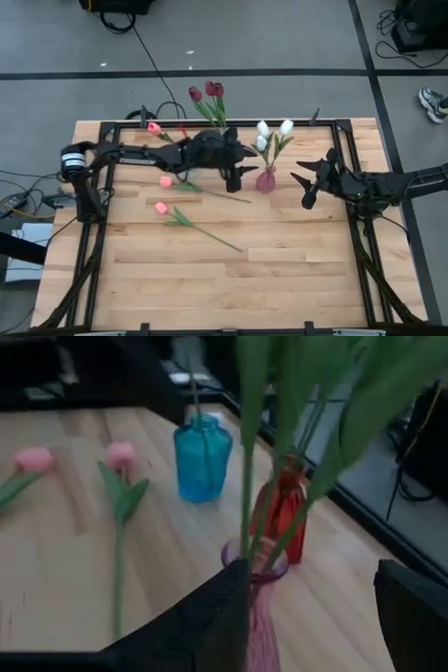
Fingertips: closer than 400 mm to the vase @ (259, 650)?
1. No 2. Yes
Answer: 2. Yes
